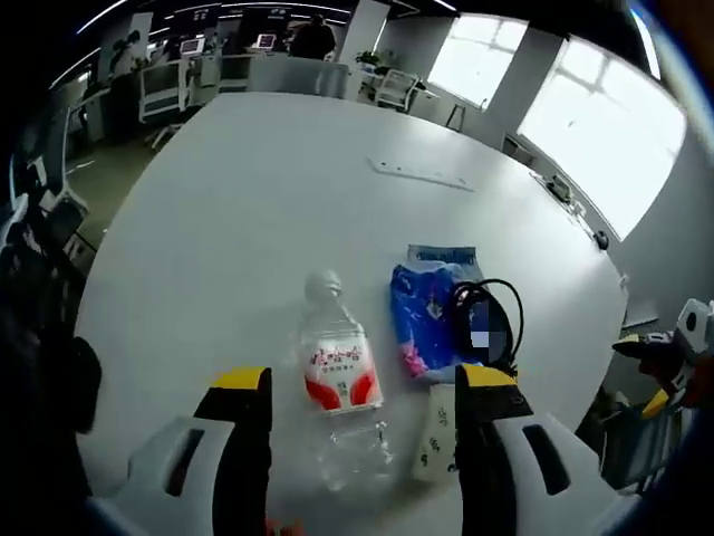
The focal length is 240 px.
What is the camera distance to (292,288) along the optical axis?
0.727 feet

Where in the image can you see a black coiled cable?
(488,324)

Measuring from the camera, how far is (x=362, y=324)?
22.0 centimetres

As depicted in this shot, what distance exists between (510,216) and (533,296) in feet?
0.876

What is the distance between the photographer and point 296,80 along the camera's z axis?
0.700 meters

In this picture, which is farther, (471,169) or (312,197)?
(471,169)

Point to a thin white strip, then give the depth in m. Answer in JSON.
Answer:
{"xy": [422, 173], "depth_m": 0.477}

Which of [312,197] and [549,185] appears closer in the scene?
[312,197]

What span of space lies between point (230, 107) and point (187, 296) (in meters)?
0.630

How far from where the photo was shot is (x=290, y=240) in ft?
0.843

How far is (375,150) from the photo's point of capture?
0.488 meters

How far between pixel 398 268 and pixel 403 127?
0.655m

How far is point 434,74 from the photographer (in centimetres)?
309.3

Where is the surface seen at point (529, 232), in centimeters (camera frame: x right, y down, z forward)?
(42.7, -8.7, 49.7)

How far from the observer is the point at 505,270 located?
35.1 centimetres

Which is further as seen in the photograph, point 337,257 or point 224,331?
point 337,257

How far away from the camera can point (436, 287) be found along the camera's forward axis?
0.783 ft

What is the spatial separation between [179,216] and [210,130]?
0.310 meters

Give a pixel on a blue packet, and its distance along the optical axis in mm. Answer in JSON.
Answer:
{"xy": [424, 307], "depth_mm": 235}

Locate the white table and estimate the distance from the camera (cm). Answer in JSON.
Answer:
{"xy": [224, 200], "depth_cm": 26.6}

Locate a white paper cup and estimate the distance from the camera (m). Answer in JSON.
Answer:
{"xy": [440, 430], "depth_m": 0.134}

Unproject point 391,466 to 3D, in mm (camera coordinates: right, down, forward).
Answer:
(22, 163, 141)

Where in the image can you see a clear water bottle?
[338, 374]
